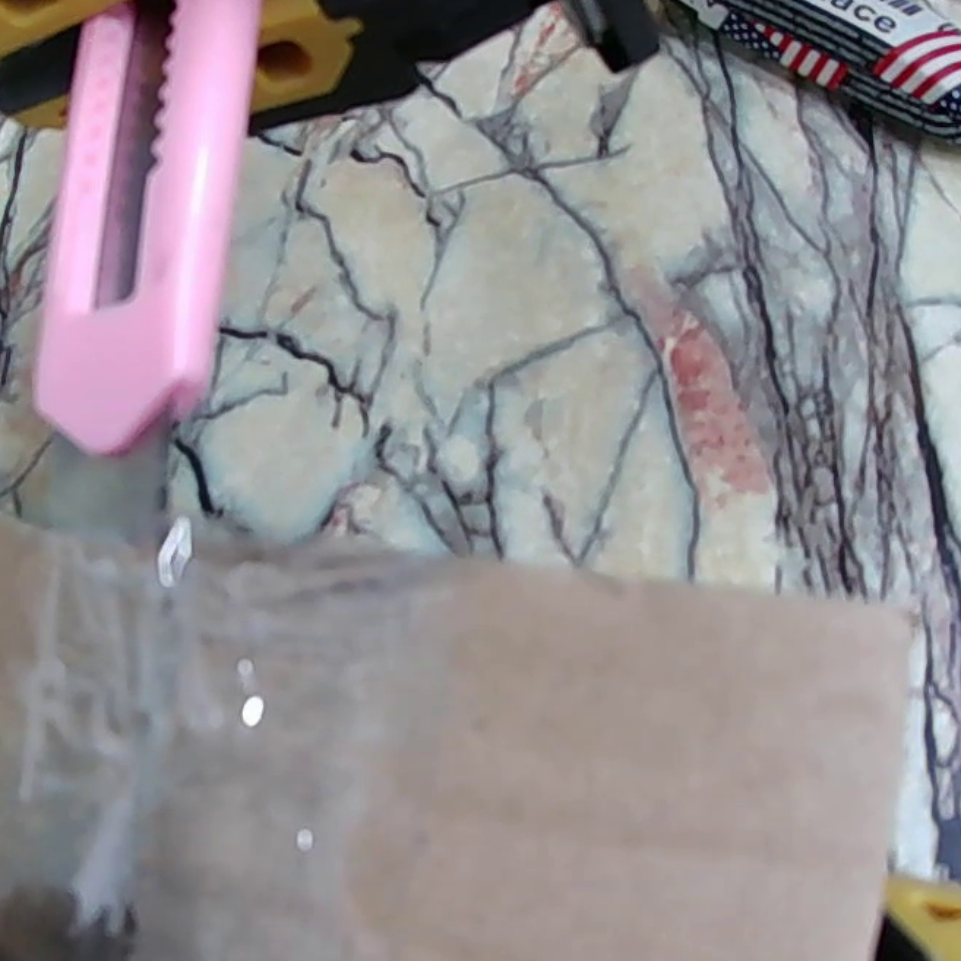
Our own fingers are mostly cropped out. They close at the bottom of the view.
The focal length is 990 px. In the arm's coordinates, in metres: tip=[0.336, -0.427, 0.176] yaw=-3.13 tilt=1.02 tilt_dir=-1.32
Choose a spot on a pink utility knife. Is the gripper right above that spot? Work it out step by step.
Pink utility knife: pixel (136, 304)
Going straight down, the gripper lands at: (341, 915)
Offset right in the picture ≈ -0.017 m
Offset up in the picture ≈ 0.065 m
Picture right, in the arm's axes = (cos(yaw), sin(yaw)) = (cos(-3.13), sin(-3.13)) = (-1.000, -0.012)
Picture up, in the arm's axes = (-sin(yaw), cos(yaw)) = (0.012, -1.000)
Move = offset right * picture right + offset up * picture up = -0.017 * (-1.000, -0.012) + 0.065 * (0.012, -1.000) = (0.018, -0.065) m
New position = tip + move = (0.336, -0.427) + (0.018, -0.065) = (0.354, -0.492) m
Distance to move = sqrt(0.018^2 + (-0.065)^2) = 0.067 m
Lined up (within 0.02 m)? 0.067 >= 0.02, so no
